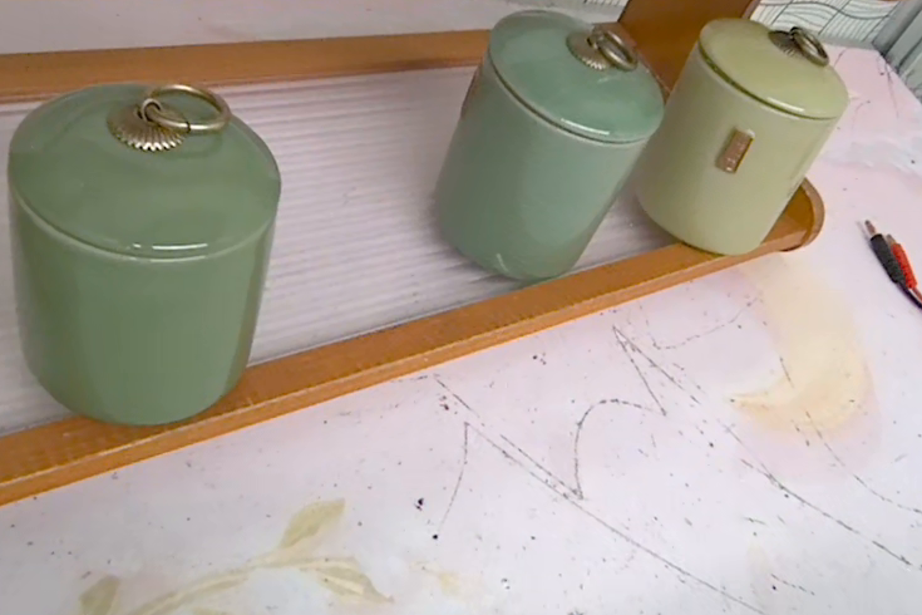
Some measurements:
What's your best estimate of how long the bottom-tier sage green canister near 146,187 is? Answer: 0.097 m
